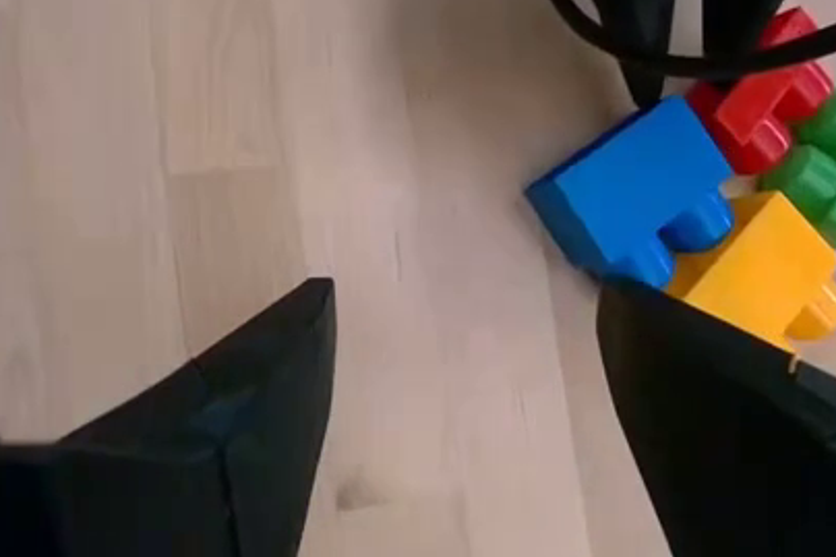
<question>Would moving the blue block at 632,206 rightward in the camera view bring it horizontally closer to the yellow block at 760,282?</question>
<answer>Yes</answer>
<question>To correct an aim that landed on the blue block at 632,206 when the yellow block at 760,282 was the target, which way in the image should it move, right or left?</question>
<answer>Right</answer>
